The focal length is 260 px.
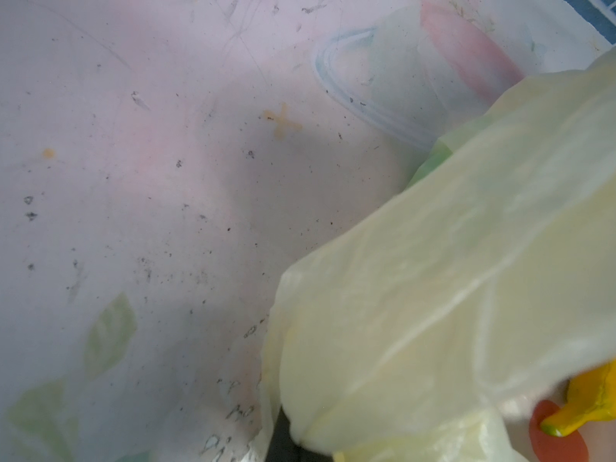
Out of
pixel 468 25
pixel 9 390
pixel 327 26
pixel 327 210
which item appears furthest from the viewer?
pixel 468 25

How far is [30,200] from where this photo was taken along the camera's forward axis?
10.5cm

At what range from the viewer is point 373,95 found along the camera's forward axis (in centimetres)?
19.5

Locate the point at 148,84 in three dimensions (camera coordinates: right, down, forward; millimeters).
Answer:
(-82, -70, 135)

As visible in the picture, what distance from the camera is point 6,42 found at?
0.376 ft

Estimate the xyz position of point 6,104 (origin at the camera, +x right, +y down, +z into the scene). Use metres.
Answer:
(-0.129, -0.051, 0.109)

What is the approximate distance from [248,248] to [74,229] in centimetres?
7.5

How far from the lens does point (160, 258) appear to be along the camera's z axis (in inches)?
4.67

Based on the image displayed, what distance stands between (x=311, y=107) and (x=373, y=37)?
0.089m

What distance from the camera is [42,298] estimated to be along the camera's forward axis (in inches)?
3.90

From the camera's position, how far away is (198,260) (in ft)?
0.409

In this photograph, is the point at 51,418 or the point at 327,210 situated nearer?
the point at 51,418

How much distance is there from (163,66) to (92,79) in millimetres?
33

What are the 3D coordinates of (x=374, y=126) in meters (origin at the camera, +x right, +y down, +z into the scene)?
(0.046, -0.068, 0.189)

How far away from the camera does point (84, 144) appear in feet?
0.384

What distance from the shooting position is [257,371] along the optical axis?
124 millimetres

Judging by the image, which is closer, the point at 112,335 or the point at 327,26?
the point at 112,335

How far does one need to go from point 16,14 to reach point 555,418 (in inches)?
13.71

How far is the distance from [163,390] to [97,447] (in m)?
0.028

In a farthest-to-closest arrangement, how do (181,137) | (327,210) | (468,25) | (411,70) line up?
(468,25) > (411,70) > (327,210) > (181,137)

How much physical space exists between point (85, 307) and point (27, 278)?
0.023m

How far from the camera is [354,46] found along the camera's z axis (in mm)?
198
